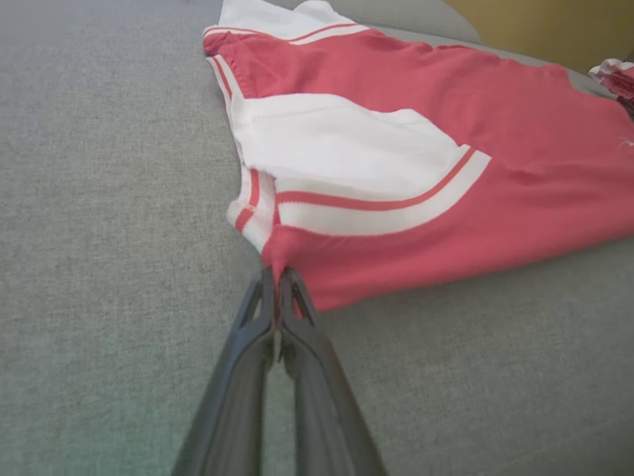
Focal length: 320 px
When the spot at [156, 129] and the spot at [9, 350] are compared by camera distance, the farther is the spot at [156, 129].
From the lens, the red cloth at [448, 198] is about 17.0 centimeters away.
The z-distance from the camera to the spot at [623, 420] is 16.4 centimeters.
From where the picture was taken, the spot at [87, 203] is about 13.1 centimeters away.
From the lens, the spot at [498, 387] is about 14.9 centimeters away.
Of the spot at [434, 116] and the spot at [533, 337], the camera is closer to the spot at [533, 337].
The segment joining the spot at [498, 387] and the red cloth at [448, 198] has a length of 9.0 centimeters.
